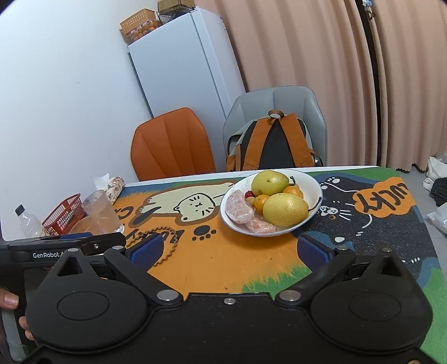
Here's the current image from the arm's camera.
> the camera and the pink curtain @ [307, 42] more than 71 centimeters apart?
yes
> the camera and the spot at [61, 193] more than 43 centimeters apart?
yes
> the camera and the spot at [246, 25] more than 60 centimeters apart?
yes
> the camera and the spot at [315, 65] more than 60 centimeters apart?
yes
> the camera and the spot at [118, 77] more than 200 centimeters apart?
no
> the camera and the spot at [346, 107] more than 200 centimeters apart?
no
